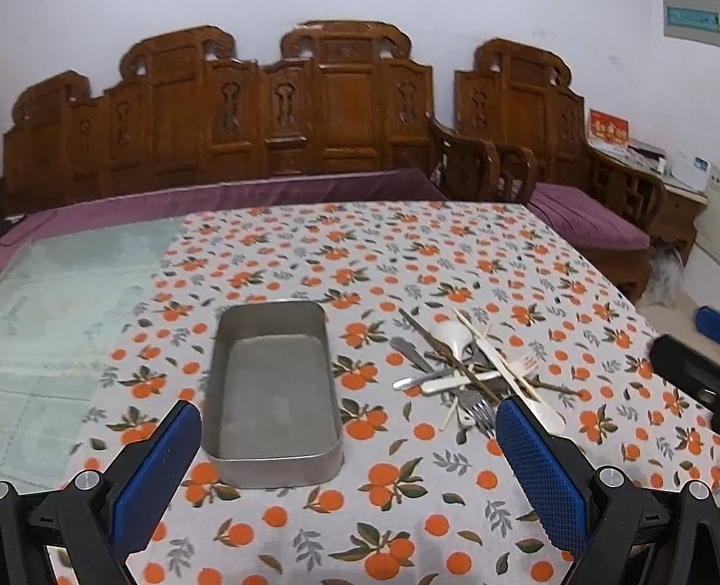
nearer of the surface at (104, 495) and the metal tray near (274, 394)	The surface at (104, 495)
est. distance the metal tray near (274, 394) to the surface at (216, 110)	129.5 cm
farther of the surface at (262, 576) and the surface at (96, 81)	The surface at (96, 81)
